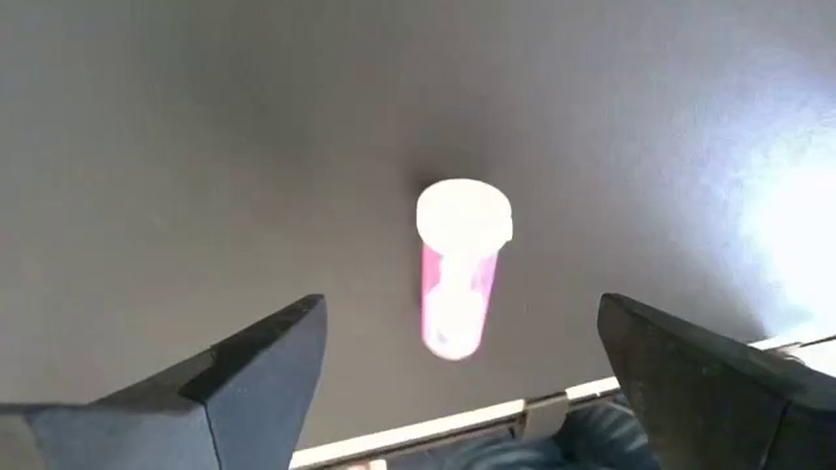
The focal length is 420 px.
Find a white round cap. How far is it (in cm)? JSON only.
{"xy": [465, 226], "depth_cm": 12.5}
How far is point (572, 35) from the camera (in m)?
0.111
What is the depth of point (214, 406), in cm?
6.1
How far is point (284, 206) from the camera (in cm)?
12.4
